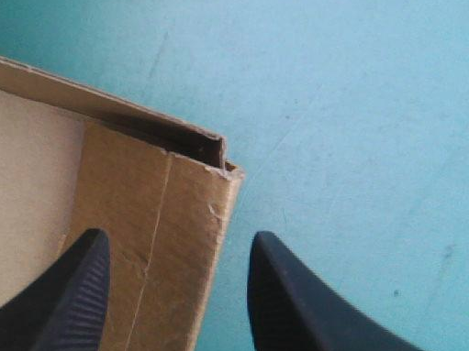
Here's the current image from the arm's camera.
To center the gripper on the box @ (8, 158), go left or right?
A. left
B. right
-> A. left
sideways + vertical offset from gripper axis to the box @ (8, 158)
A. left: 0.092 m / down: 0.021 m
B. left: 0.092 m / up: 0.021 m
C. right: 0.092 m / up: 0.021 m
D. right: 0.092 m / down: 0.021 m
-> A. left: 0.092 m / down: 0.021 m
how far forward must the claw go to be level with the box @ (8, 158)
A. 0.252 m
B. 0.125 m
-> B. 0.125 m
